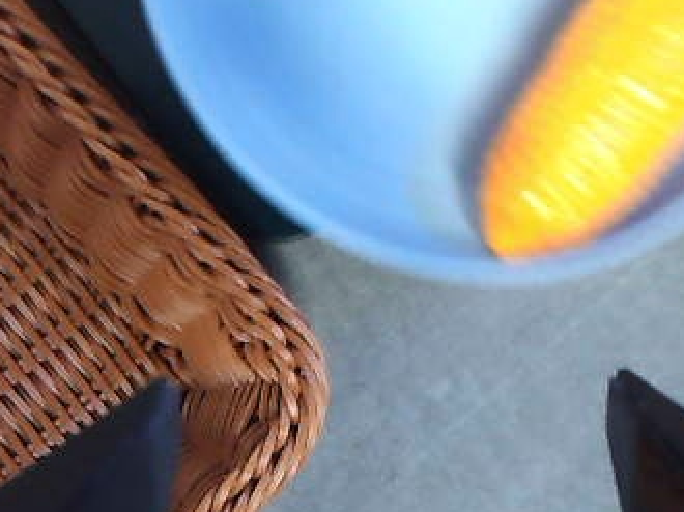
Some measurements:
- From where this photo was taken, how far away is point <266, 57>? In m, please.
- Approx. 0.299 metres
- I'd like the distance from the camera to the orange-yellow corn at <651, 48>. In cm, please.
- Approx. 26.8 centimetres
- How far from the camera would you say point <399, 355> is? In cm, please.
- Approx. 33.9 centimetres
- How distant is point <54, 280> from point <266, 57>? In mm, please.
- Approx. 106 millimetres
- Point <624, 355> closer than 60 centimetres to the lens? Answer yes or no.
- Yes
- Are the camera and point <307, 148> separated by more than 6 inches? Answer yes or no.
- Yes
